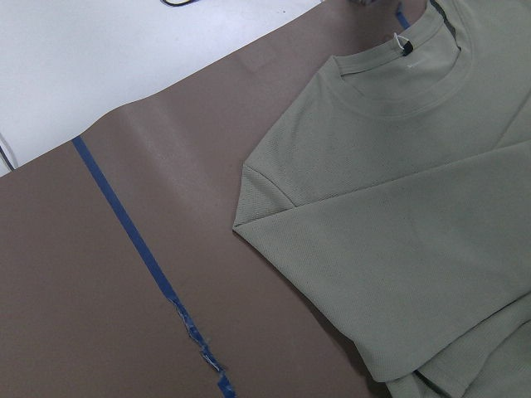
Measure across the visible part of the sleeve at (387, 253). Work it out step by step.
Actual size ≈ 18.9 cm
Opposite edges: (381, 184), (399, 376)
Size in the image = √((399 − 381)² + (376 − 184)²) = 193 px
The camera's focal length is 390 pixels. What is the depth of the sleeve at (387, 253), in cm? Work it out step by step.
Distance = focal length × actual size / size in the image = 390 × 18.9 / 193 = 38.2 cm
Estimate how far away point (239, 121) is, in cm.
42.6
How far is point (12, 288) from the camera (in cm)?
36.5
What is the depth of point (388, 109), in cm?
44.0
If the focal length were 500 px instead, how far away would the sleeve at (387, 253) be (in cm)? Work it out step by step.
Distance = focal length × actual size / size in the image = 500 × 18.9 / 193 = 49.0 cm
